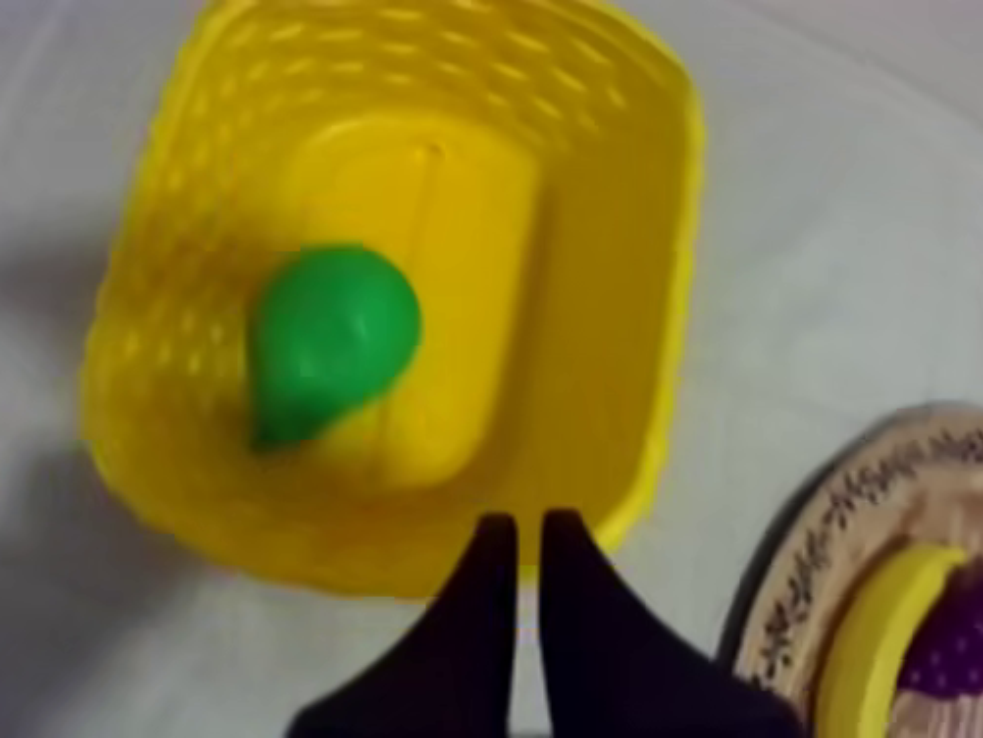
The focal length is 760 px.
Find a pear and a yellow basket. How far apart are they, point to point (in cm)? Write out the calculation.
Pear: at (328, 338), depth ≈ 28.1 cm
Yellow basket: at (662, 275), depth ≈ 26.4 cm
Offset in the image plane ≈ 12.4 cm
Depth offset = 28.1 − 26.4 = 1.7 cm
Straight-line distance = √(offset in the image plane² + depth offset²) = √(12.4² + 1.7²) = 12.5 cm
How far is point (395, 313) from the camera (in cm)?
29.2
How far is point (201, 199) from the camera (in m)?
0.276
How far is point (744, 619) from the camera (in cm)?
36.1
